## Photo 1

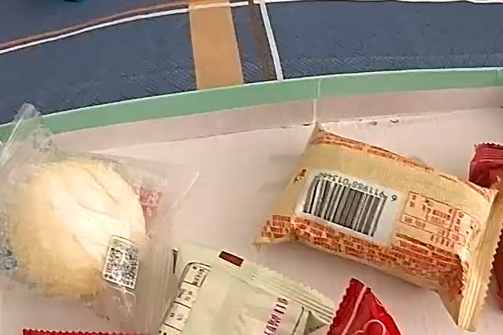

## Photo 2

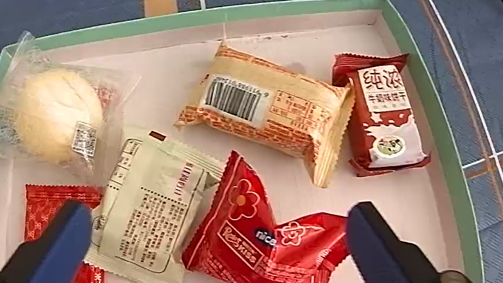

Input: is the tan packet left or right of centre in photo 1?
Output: right
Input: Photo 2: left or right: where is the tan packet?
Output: left
